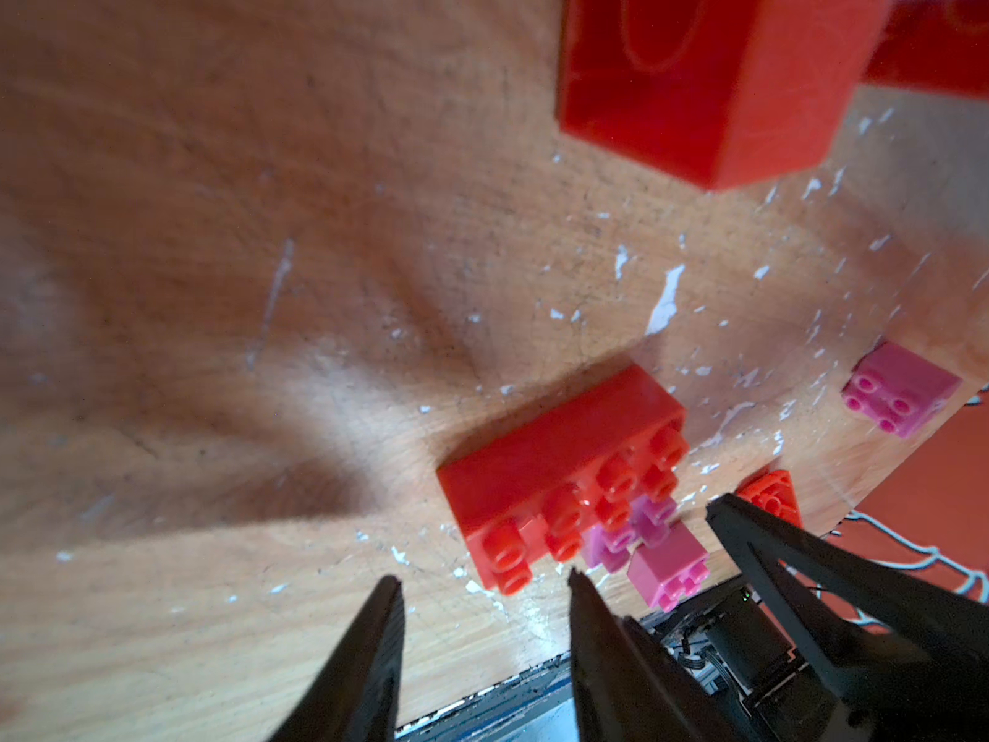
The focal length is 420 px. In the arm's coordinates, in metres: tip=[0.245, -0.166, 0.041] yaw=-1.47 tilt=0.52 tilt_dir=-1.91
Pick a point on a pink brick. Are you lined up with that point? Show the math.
Pink brick: at (899, 388)
Going straight down, the gripper lands at: (467, 568)
Gap right in the picture ~ 0.223 m
Gap up in the picture ~ -0.035 m, after correcting for the viewing angle (in raw pixels, the point is above the landing spot)
Picture right, in the arm's axes = (cos(yaw), sin(yaw)) = (cos(-1.47), sin(-1.47)) = (0.101, -0.995)
Picture up, in the arm's axes = (-sin(yaw), cos(yaw)) = (0.995, 0.101)
Move = gap right * picture right + gap up * picture up = 0.223 * (0.101, -0.995) + (-0.035) * (0.995, 0.101) = (-0.012, -0.225) m
Goal = tip + move = (0.245, -0.166) + (-0.012, -0.225) = (0.233, -0.391) m
Distance to move = sqrt((-0.012)**2 + (-0.225)**2) = 0.225 m
Lined up (within 0.02 m)? 0.225 >= 0.02, so no
